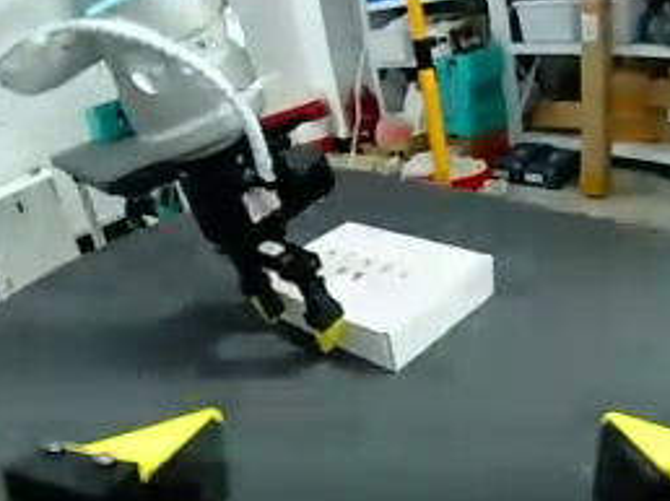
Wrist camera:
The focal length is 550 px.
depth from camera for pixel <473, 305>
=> 0.50 m
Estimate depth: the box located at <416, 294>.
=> 0.47 m
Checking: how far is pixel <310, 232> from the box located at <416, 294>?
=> 0.32 m
